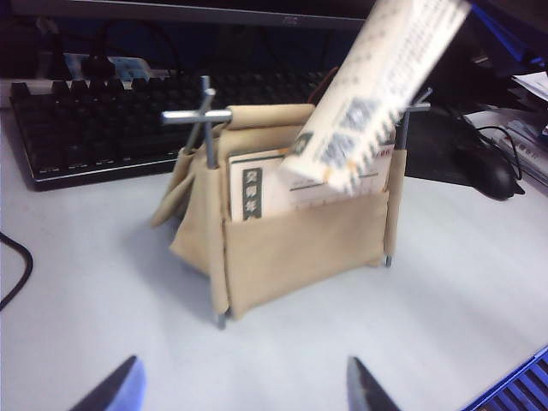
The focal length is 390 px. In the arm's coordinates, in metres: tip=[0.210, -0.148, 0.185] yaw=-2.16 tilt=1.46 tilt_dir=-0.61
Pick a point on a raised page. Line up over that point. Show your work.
Raised page: at (385, 85)
Going straight down, the gripper lands: below the picture
Gap right in the picture ≈ 0.061 m
Gap up in the picture ≈ 0.159 m
Picture right, in the arm's axes = (cos(yaw), sin(yaw)) = (cos(-2.16), sin(-2.16)) = (-0.556, -0.831)
Picture up, in the arm's axes = (-sin(yaw), cos(yaw)) = (0.831, -0.556)
Move = gap right × picture right + gap up × picture up = 0.061 × (-0.556, -0.831) + 0.159 × (0.831, -0.556) = (0.098, -0.139) m
New position = tip + move = (0.210, -0.148) + (0.098, -0.139) = (0.308, -0.287) m
Distance to move = √(0.098² + (-0.139)²) = 0.170 m
Already lined up (within 0.02 m)? 0.170 ≥ 0.02, so no
